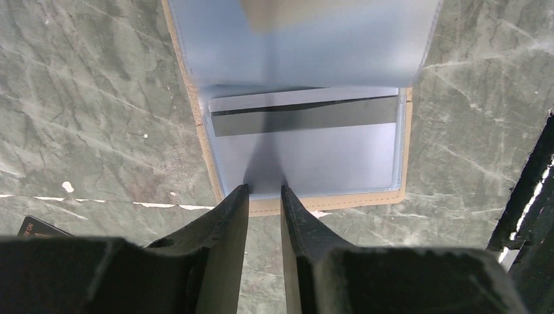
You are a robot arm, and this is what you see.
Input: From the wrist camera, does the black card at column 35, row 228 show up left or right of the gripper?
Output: Confirmed: left.
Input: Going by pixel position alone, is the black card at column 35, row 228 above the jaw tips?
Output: No.
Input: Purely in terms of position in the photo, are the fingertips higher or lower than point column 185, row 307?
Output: In the photo, the fingertips appear higher than point column 185, row 307.
